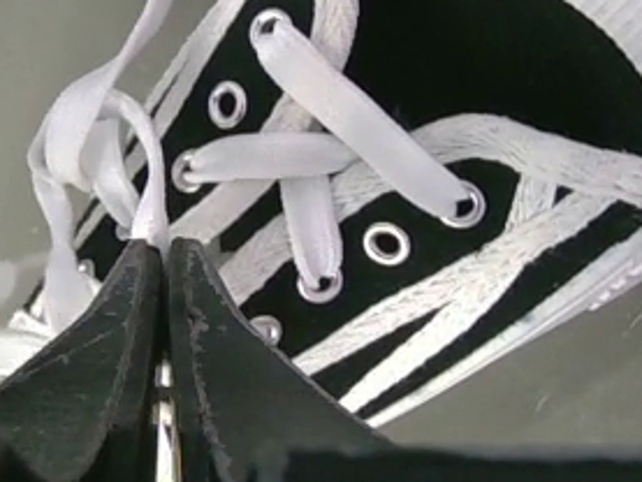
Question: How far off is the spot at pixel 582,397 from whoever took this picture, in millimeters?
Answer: Estimated at 217 mm.

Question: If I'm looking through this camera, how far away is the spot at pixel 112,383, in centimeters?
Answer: The depth is 8.8 cm.

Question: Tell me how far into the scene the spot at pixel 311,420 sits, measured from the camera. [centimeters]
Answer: It's roughly 8.2 cm from the lens.

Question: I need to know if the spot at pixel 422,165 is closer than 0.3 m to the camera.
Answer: yes

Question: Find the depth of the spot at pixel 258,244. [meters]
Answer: The depth is 0.168 m.

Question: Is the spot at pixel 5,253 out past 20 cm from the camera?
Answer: yes

